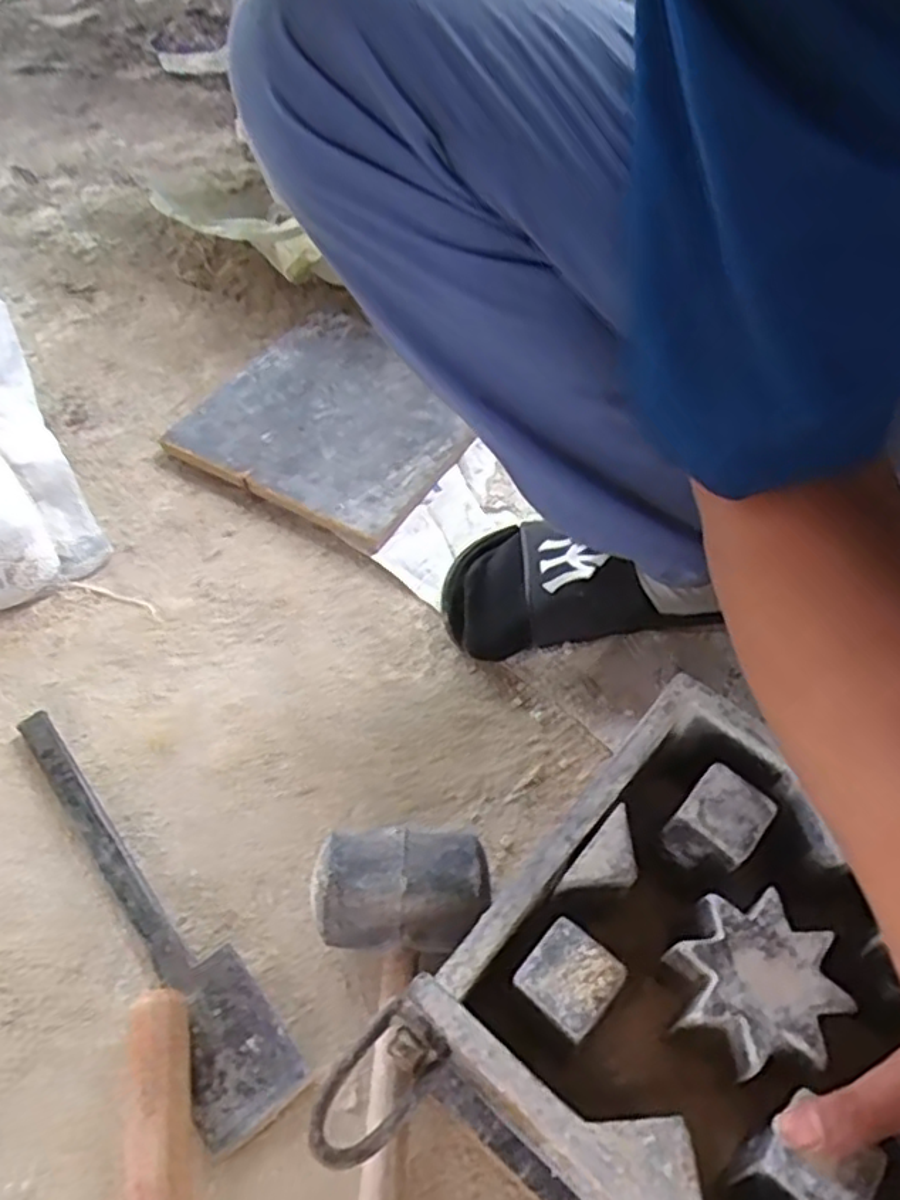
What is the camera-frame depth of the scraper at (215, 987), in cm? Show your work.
Edge pixels: (44, 711), (240, 1147)
Actual size across the line of sight ≈ 30.9 cm
Size in the image = √((240 − 44)² + (1147 − 711)²) = 478 px
Focal length ≈ 800 px
Distance from the camera = focal length × actual size ÷ size in the image = 800 × 30.9 ÷ 478 = 51.7 cm
